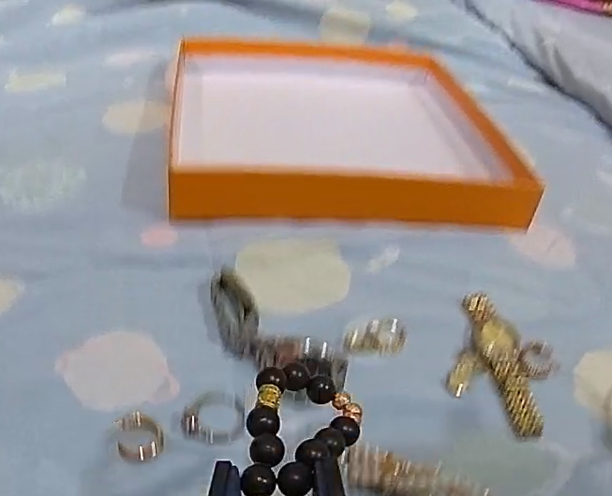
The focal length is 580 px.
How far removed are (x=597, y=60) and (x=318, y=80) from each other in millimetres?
330

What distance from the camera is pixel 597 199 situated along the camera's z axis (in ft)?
1.232

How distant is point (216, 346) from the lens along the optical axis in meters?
0.231

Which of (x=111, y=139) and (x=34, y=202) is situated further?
(x=111, y=139)

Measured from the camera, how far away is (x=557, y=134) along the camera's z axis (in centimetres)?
45.2

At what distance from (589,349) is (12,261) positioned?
0.935 ft

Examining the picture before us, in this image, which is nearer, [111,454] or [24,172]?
[111,454]

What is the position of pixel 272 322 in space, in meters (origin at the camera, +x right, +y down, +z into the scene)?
(-0.014, 0.032, 0.245)

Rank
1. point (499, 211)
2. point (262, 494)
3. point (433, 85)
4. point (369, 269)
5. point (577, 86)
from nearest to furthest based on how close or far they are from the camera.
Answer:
point (262, 494)
point (369, 269)
point (499, 211)
point (433, 85)
point (577, 86)

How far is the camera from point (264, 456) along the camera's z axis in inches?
4.84

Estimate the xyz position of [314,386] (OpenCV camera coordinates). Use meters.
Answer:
(0.003, 0.051, 0.212)

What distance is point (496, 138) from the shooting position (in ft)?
1.188

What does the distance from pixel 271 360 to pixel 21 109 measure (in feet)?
0.949

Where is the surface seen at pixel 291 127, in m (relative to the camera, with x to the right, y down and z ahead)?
(-0.009, -0.082, 0.385)

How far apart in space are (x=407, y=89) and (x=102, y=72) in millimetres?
248

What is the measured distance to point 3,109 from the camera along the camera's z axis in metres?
0.376

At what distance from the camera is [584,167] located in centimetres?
41.5

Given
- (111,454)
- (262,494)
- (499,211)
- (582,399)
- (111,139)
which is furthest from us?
(111,139)

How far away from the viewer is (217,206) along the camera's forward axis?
0.286 meters

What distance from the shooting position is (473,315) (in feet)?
0.856

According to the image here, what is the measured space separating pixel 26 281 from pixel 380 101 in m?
0.298

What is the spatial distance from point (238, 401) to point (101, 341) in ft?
0.209
